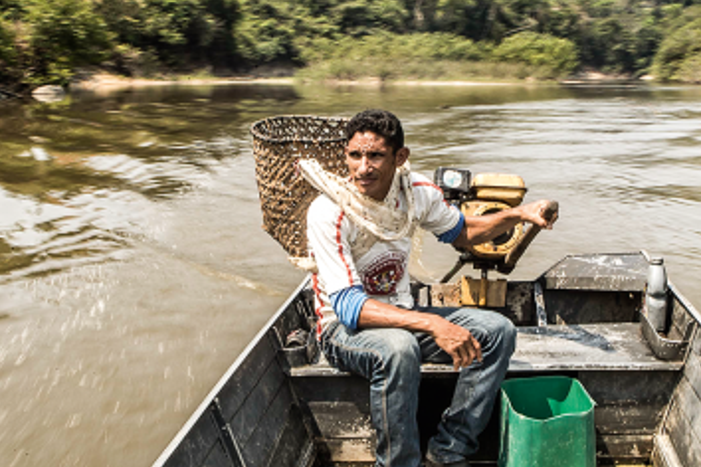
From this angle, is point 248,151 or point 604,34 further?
point 604,34

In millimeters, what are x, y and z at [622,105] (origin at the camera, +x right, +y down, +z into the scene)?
(10323, -4842, 26456)

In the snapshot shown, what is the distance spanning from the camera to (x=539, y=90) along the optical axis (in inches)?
1600

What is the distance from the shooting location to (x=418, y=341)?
2.79 meters

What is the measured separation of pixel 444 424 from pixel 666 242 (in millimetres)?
6025

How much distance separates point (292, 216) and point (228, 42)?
152 ft

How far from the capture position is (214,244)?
26.0ft

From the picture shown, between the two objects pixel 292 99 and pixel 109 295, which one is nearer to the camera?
pixel 109 295

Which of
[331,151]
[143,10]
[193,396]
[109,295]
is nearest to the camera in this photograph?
[331,151]

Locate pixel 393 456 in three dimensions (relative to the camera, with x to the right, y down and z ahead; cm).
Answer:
(16, 79, 260)

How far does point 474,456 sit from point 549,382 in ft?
1.46

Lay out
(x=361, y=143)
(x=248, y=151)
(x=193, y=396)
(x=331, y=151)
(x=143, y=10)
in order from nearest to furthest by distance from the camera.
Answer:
(x=361, y=143) → (x=331, y=151) → (x=193, y=396) → (x=248, y=151) → (x=143, y=10)

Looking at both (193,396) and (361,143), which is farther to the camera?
(193,396)

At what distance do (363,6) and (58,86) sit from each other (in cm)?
3421

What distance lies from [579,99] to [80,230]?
26675mm

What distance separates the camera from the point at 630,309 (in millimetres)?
3865

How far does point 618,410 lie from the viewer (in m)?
2.96

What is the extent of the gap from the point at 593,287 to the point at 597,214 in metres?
5.86

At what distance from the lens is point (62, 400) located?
4.71 meters

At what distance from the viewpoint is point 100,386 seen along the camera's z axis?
16.0ft

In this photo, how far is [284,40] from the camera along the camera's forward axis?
49.9 metres

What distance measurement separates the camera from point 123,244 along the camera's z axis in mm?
7812

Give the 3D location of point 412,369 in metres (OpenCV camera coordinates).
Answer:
(0.22, 0.47, 2.55)
